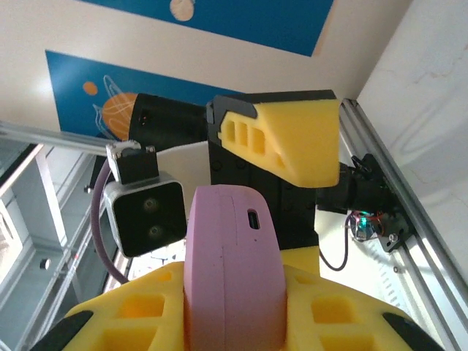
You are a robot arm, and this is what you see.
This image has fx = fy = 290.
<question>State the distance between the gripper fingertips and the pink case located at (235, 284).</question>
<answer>25 mm away.</answer>
